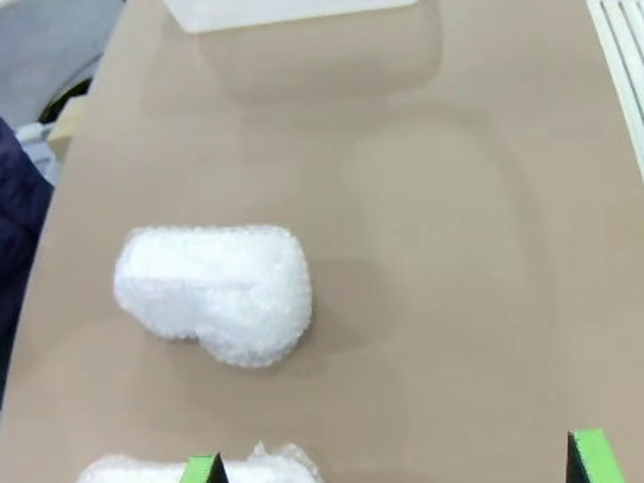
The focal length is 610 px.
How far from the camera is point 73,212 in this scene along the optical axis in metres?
0.61

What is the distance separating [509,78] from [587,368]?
310 millimetres

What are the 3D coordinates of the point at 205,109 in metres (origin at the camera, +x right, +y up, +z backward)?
(-0.127, 0.143, -0.650)

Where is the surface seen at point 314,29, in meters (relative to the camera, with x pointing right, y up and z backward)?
(-0.012, 0.244, -0.684)

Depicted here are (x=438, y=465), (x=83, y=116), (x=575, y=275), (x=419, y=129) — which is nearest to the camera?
(x=438, y=465)

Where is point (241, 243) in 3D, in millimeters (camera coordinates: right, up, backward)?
(-59, -1, -452)

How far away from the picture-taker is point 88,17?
2.42m

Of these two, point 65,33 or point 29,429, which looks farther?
point 65,33

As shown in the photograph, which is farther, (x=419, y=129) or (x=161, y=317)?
(x=419, y=129)

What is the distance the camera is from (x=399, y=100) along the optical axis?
60.2 cm

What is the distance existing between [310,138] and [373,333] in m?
0.21

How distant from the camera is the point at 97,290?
55.9cm

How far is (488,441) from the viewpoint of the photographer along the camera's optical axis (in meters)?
0.42

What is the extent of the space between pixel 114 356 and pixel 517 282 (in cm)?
35.1

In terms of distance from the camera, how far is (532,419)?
42.1cm

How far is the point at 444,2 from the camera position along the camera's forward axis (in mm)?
671

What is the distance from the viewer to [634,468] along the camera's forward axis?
0.38m

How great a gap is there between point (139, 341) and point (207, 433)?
108mm

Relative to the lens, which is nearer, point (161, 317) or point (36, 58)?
point (161, 317)

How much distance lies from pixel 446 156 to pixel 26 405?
0.45m

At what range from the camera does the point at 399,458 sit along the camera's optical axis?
0.43m

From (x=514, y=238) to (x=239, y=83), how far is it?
0.34 meters

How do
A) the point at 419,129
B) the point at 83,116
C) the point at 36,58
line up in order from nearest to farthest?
the point at 419,129 → the point at 83,116 → the point at 36,58
